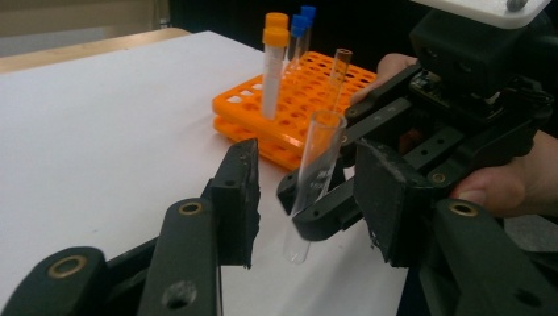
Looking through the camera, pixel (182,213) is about 7.2 centimetres away.
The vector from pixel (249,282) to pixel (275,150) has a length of 12.8 centimetres.
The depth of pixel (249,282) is 20.2 centimetres.
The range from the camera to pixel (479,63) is 11.8 centimetres.
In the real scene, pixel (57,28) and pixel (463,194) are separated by 179.6 centimetres, point to point.
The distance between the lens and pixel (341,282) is 21.4 centimetres.
